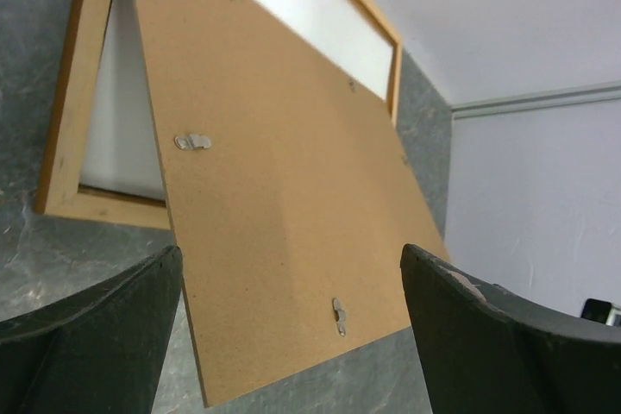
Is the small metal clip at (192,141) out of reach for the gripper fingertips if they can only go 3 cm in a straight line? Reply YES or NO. YES
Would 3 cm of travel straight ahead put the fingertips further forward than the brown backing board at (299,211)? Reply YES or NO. NO
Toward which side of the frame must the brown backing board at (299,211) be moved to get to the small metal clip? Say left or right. left
